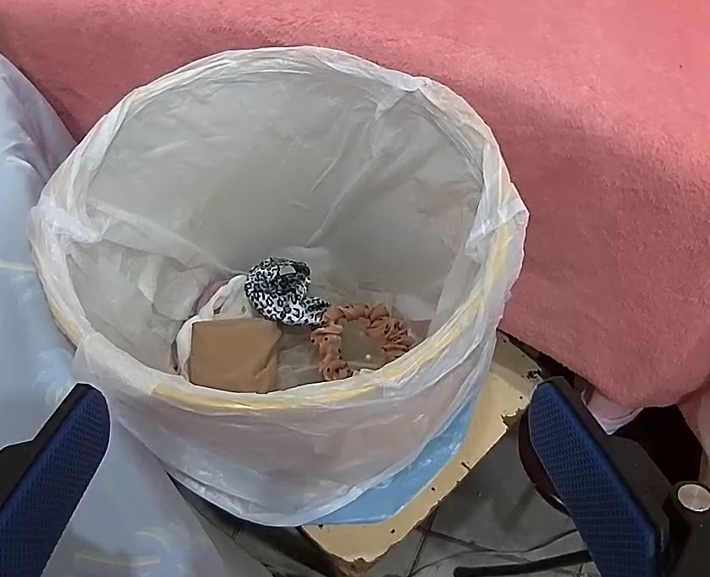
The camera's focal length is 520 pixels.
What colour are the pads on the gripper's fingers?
The pads on the gripper's fingers are dark blue.
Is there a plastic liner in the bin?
Yes, there is.
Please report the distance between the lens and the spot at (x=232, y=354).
The depth of the spot at (x=232, y=354) is 36.6 centimeters.
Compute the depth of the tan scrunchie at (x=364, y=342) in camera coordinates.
The camera sees the tan scrunchie at (x=364, y=342) at a depth of 37.8 centimeters.
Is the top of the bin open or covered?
The top of the bin is open.
